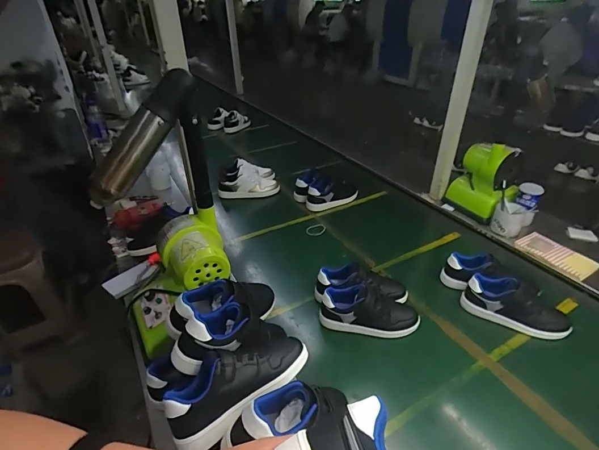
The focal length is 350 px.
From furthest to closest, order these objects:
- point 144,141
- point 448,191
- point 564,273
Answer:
point 448,191 > point 564,273 > point 144,141

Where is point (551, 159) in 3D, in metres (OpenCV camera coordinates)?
(1.206, -0.313, 1.681)

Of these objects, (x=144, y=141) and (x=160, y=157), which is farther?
(x=160, y=157)

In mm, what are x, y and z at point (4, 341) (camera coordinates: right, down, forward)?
(-790, 312, 940)

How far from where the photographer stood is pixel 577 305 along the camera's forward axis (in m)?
0.859

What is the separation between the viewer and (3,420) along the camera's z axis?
280mm

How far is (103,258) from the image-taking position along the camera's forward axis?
1.856m

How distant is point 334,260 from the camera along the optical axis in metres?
1.057

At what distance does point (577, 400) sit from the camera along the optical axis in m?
0.773

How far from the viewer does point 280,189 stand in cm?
136.6

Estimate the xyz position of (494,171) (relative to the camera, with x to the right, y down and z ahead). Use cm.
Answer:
(59.3, -16.3, 106.6)

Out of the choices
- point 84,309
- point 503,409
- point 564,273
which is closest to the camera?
point 503,409

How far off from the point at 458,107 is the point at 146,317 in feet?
3.509

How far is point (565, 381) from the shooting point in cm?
80.1

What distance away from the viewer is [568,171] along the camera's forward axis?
163.9 cm

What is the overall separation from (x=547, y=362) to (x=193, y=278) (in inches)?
33.11

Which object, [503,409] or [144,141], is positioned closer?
[144,141]

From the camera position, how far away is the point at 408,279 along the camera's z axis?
1.354 m

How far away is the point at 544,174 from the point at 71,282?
8.129 feet

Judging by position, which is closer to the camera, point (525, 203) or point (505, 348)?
point (505, 348)

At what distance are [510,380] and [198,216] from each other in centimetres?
71.4

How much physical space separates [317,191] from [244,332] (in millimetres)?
744

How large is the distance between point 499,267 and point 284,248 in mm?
598
